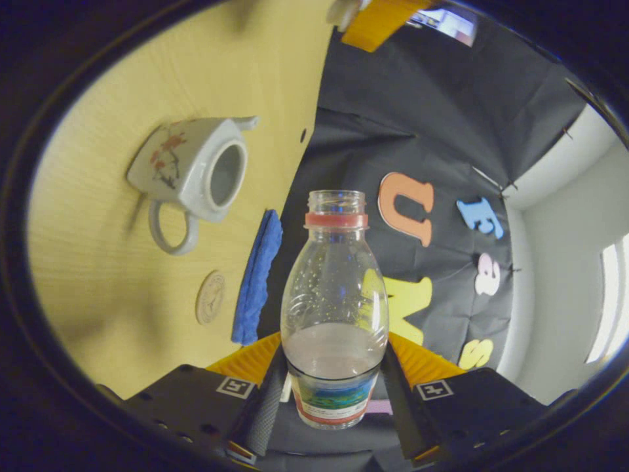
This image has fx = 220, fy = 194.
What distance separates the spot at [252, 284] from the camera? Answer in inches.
About 17.6 in from the camera.
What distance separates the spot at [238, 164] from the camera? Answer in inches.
About 5.0 in from the camera.
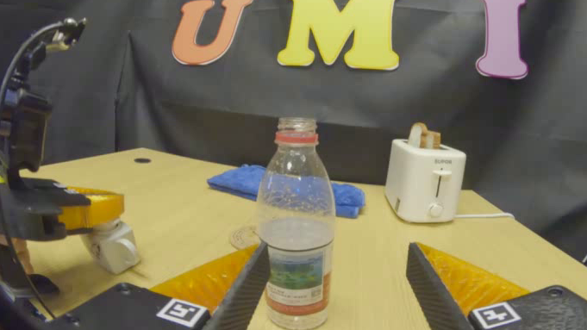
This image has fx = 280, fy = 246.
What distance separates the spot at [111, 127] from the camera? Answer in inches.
About 42.9 in from the camera.
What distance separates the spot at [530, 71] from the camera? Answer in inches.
About 18.3 in from the camera.
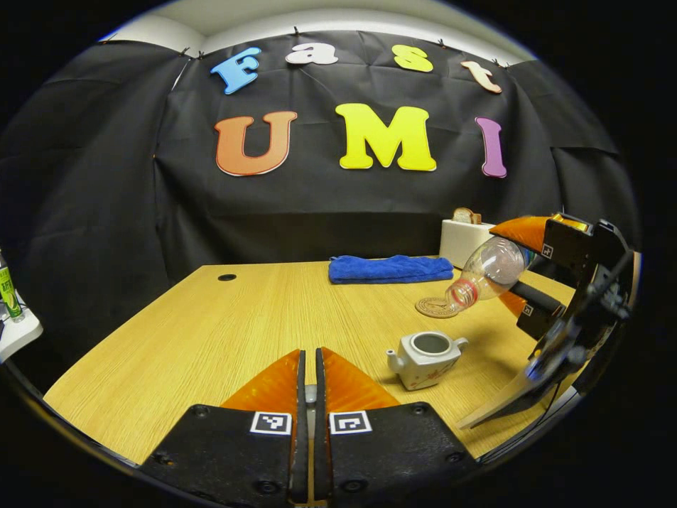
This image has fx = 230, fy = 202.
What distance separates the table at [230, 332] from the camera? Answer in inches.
About 12.0 in from the camera.
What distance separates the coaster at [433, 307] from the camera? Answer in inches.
About 16.0 in from the camera.
